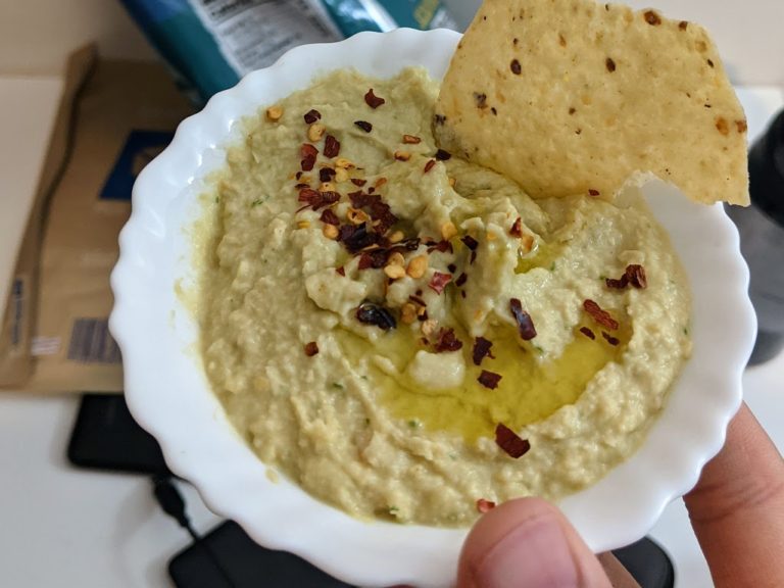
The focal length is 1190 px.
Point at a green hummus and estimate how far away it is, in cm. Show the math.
Position in the image: (428, 313)
Edge pixels: (211, 211), (652, 420)
Apparent span = √((652 - 211)² + (420 - 211)²) = 488 px
Physical span ≈ 9.0 cm
Depth = focal length × physical span / apparent span = 1190 × 9.0 / 488 = 21.9 cm
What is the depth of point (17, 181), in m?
0.323
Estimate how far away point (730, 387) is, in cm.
21.6
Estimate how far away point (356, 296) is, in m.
0.217
